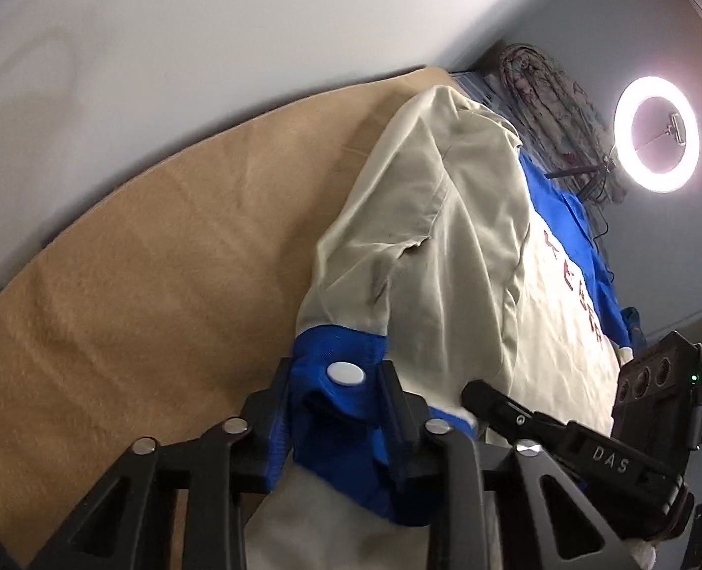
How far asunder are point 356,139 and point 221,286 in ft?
0.57

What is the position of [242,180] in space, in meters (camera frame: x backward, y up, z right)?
(-0.178, 0.066, -0.067)

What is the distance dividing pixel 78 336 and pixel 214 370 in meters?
0.07

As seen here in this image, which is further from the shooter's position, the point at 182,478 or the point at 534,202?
the point at 534,202

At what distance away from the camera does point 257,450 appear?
0.07 m

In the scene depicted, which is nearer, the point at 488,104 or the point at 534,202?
the point at 534,202

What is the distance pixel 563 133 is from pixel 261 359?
124.0 centimetres

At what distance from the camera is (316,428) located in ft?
0.34

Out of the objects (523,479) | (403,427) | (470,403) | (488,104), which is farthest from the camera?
(488,104)

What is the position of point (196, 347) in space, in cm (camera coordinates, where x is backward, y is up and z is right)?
(-13.1, -3.0, -7.3)

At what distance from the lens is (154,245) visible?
136mm

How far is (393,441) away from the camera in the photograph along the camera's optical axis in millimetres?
78

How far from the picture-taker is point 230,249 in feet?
0.52

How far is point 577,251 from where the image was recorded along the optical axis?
47.2 cm

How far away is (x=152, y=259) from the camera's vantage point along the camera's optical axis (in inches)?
5.22

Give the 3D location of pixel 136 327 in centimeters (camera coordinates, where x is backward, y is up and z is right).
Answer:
(-11.8, -1.9, -10.0)

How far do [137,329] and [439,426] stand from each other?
0.435 ft

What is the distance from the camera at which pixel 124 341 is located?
11.3cm

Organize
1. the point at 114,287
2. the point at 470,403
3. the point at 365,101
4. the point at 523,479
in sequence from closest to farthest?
1. the point at 523,479
2. the point at 114,287
3. the point at 470,403
4. the point at 365,101

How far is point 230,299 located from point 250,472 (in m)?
0.10

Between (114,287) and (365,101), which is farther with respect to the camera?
(365,101)

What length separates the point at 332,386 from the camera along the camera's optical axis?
10.5 cm
